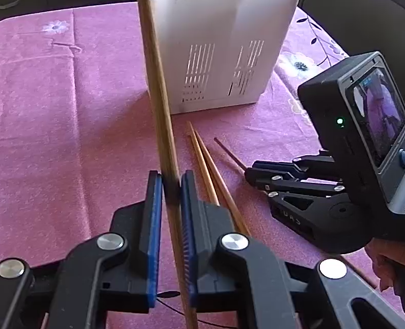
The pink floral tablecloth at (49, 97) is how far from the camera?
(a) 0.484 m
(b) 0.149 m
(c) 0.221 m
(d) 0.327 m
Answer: d
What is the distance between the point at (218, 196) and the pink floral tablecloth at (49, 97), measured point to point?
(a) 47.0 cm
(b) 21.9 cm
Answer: b
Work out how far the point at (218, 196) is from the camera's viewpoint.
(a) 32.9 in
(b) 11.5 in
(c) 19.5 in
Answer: b
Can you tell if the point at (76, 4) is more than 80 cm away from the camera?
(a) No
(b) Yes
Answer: b
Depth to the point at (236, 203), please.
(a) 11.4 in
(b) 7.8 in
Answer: a
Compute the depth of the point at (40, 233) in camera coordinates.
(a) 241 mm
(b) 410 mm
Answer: a
